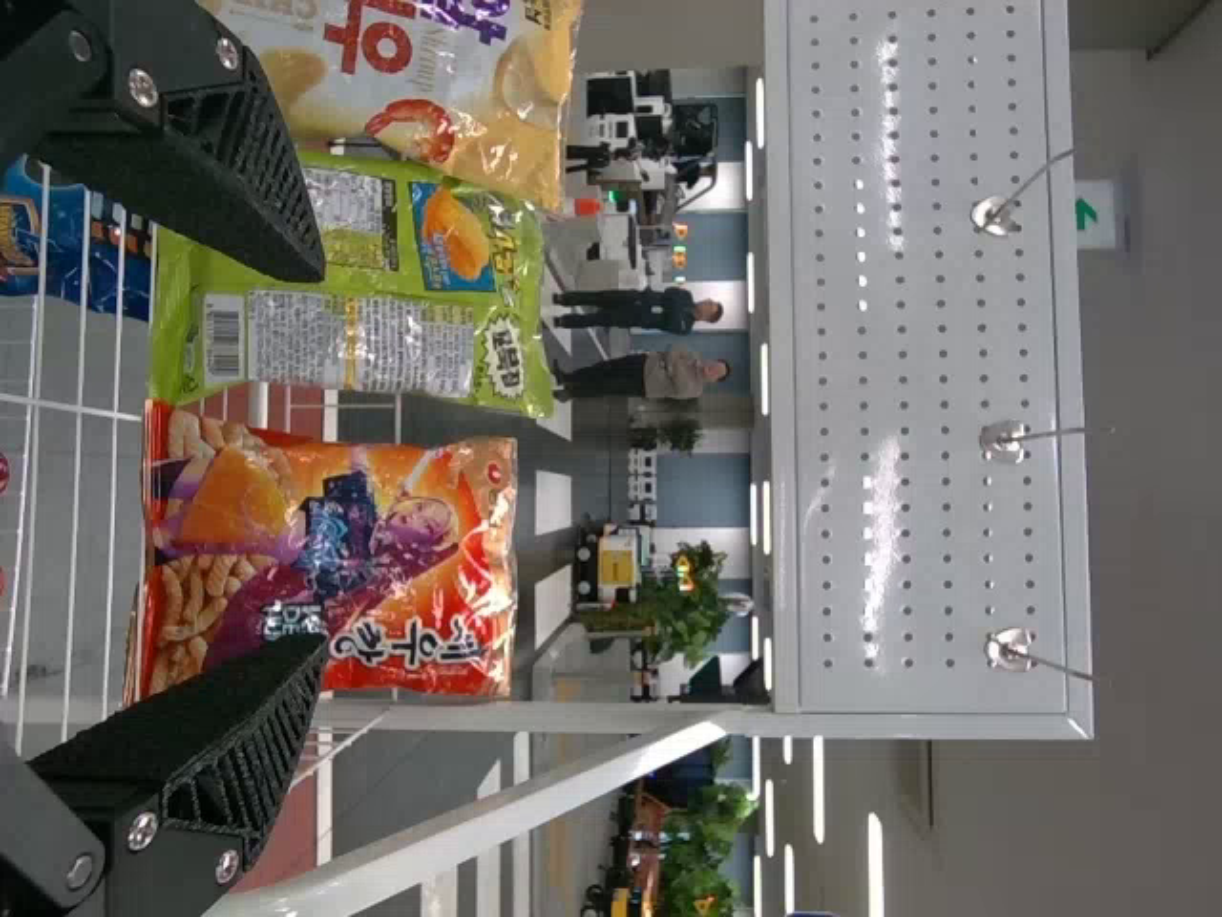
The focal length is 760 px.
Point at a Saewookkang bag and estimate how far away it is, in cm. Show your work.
Position in the image: (375, 549)
Opposite edges: (149, 552), (514, 579)
Apparent size = √((514 − 149)² + (579 − 552)²) = 366 px
Actual size ≈ 20.4 cm
Distance = focal length × actual size / apparent size = 760 × 20.4 / 366 = 42.4 cm
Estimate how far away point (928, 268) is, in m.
0.449
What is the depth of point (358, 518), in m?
0.426
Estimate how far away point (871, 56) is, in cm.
46.1
